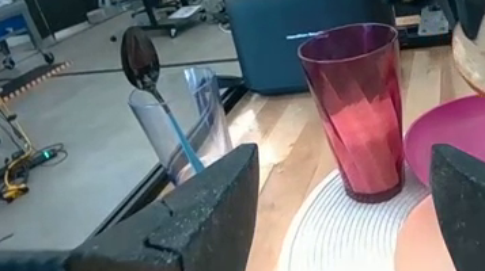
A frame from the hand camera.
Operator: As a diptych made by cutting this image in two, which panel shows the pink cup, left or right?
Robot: right
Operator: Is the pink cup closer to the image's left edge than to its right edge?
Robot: no
